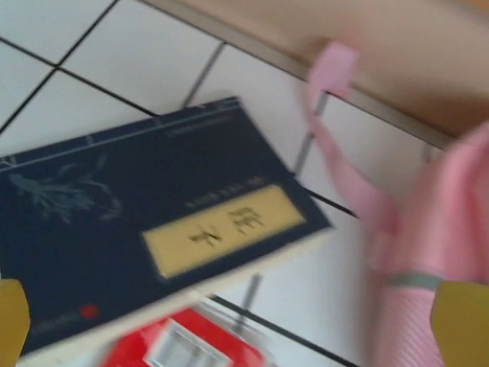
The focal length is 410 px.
How far does the hand need to go straight ahead to be even with the strap at pixel column 332, row 69 (millimetres)? Just the number.
279
After going 70 millimeters forward, am I still short of the navy book at pixel column 143, row 222?
yes
Sideways move to line up with the navy book at pixel column 143, row 222, please. Report lengths in millimetres.
left by 51
